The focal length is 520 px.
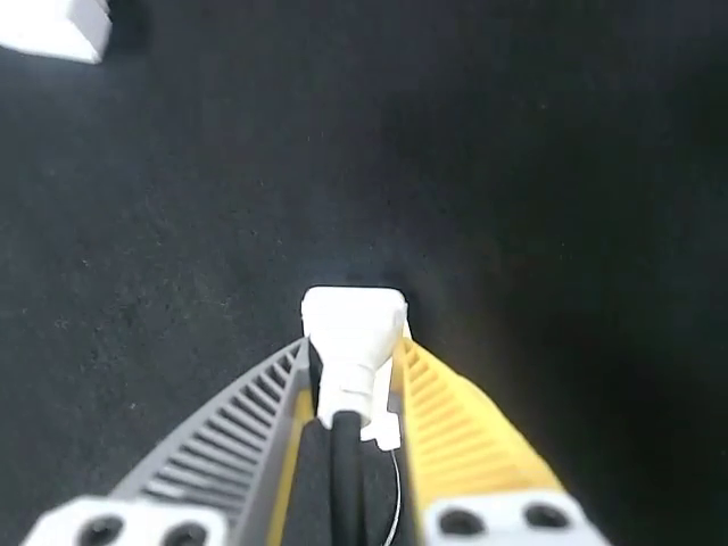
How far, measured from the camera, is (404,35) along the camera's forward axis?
0.20m

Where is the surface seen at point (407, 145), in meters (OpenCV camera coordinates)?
(0.021, -0.046, 0.197)

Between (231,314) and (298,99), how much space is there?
0.289 ft

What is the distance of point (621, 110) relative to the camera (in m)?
0.19

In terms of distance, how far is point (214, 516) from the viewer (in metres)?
0.07

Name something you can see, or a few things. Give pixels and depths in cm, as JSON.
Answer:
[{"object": "white plug", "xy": [352, 329], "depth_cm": 12.3}]

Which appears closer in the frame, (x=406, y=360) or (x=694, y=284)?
(x=406, y=360)

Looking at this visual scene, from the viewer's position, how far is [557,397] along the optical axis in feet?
0.64

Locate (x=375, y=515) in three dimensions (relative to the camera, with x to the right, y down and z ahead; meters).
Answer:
(0.009, 0.099, 0.206)

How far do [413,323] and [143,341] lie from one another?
4.29 inches

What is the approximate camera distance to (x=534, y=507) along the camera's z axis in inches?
2.92

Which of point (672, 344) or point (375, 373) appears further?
point (672, 344)

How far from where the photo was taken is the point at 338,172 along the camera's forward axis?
0.20 meters

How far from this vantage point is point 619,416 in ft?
0.64

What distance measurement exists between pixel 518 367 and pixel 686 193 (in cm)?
8.8

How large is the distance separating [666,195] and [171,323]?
19.5 centimetres

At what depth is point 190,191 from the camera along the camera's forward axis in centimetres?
20.5
